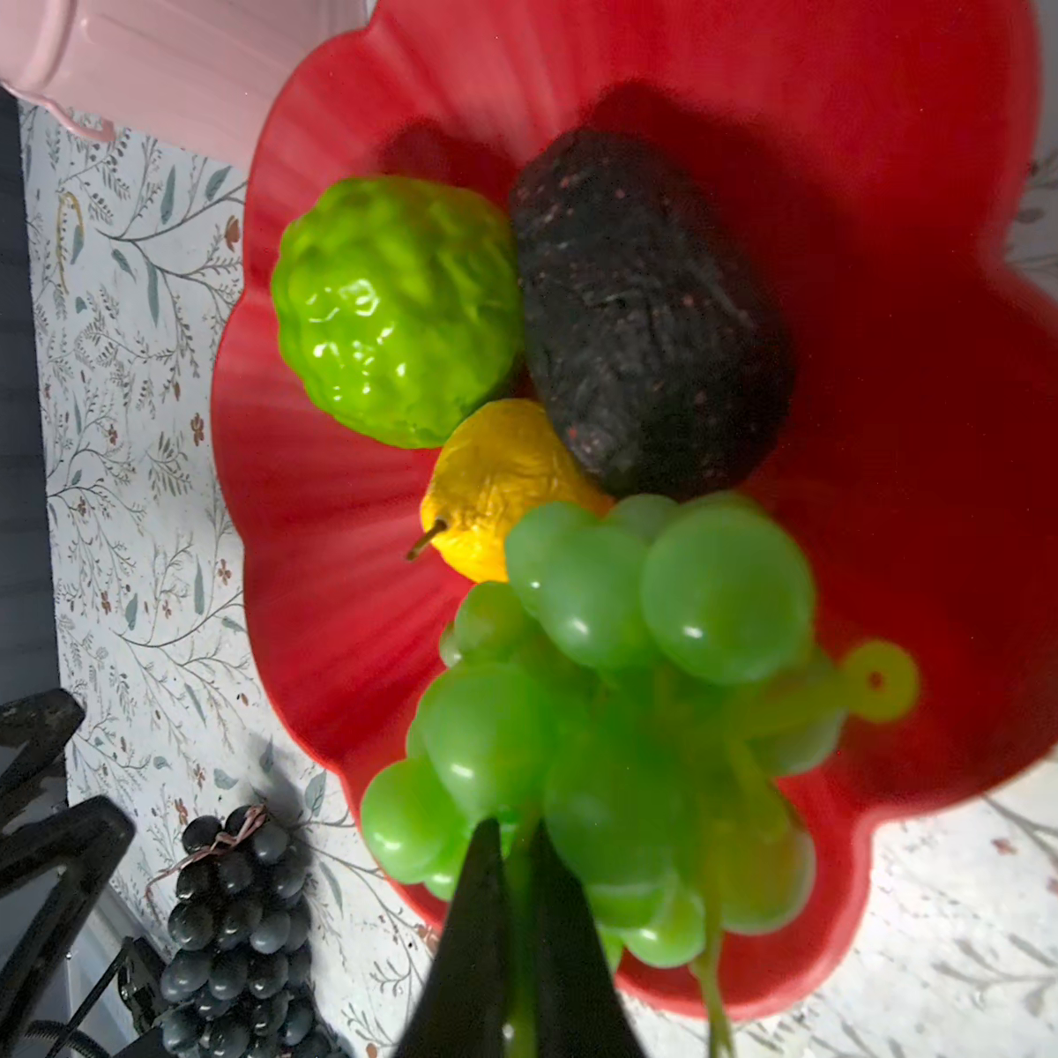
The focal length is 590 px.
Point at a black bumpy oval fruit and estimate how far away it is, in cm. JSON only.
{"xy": [655, 332], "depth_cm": 11.3}
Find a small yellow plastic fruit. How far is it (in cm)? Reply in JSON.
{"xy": [509, 468], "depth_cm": 14.6}
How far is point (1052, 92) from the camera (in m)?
0.12
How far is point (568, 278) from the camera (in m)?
0.12
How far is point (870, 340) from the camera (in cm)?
11.8
